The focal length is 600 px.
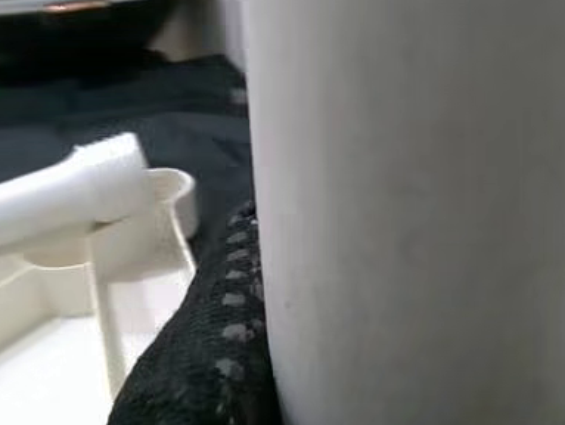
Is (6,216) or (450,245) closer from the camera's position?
(450,245)

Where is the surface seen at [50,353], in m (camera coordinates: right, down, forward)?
(-0.107, 0.065, 0.291)

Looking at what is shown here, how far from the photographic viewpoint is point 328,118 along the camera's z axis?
52 millimetres

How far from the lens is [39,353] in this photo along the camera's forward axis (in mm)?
292

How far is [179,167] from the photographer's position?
45.7cm

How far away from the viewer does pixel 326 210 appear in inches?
2.12

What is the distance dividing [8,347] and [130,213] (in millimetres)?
85

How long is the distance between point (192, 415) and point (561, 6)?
0.049 m

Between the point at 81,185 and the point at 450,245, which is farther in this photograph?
the point at 81,185

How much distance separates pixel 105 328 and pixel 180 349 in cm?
23.7

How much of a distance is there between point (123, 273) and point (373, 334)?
0.288 meters

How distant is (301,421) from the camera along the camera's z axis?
0.201 ft

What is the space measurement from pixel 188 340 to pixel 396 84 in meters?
0.034

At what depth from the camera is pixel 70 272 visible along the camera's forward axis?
0.313 m

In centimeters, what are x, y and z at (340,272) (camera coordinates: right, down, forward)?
(0.5, 0.5, 5.4)

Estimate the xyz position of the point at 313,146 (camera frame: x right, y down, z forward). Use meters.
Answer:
(0.003, -0.006, 0.054)

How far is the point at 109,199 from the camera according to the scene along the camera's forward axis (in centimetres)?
32.3

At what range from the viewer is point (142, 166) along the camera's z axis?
32.5 cm

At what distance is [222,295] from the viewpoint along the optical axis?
2.70 inches

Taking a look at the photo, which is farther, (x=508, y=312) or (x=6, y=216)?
(x=6, y=216)

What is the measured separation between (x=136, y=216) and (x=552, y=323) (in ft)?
0.971
